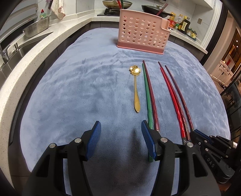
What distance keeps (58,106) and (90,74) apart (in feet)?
0.332

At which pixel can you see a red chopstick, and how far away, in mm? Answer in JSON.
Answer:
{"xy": [174, 99], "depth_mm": 189}

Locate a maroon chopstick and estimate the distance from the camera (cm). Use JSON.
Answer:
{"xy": [151, 93], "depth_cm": 19.0}

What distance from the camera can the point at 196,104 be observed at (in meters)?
0.192

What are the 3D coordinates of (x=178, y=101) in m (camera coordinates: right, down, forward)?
(0.136, 0.009, 0.187)

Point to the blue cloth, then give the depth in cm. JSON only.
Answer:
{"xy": [75, 93], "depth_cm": 16.7}

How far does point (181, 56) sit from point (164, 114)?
337 mm

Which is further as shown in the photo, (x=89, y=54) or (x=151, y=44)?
(x=151, y=44)

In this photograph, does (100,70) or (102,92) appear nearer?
(102,92)

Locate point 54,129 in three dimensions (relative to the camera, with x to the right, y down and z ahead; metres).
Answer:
(-0.119, 0.056, 0.127)

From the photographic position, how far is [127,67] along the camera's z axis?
9.03 inches

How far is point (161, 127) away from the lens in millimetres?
153

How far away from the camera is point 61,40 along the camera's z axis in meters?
0.286

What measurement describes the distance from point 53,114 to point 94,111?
84 mm

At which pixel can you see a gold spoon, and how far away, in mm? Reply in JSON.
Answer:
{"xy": [136, 89], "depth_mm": 195}

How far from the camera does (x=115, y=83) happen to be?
0.194 m

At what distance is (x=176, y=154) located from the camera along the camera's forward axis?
2.41 inches

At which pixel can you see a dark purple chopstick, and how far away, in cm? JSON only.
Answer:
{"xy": [181, 96], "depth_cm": 19.7}

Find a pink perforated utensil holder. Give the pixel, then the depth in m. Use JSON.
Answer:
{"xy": [142, 31], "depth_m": 0.240}

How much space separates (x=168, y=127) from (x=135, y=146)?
0.245 ft

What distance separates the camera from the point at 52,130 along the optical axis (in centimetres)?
12.5

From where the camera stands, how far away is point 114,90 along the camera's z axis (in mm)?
183

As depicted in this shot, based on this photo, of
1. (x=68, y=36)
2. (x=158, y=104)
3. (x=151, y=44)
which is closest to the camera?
(x=158, y=104)
